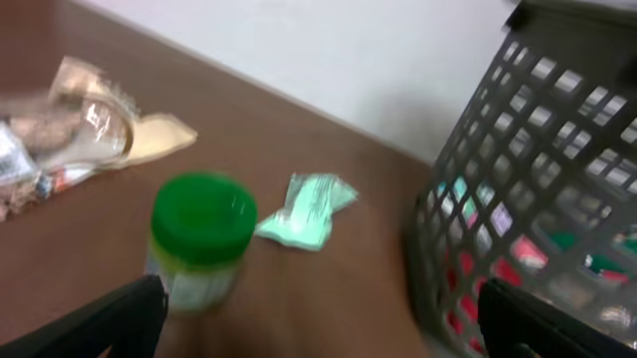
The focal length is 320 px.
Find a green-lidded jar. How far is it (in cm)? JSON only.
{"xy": [204, 212], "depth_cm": 20.8}
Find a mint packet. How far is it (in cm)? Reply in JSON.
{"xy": [319, 194], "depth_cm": 32.5}
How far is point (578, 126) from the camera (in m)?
0.187
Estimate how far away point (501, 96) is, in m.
0.281
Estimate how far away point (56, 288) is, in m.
0.214
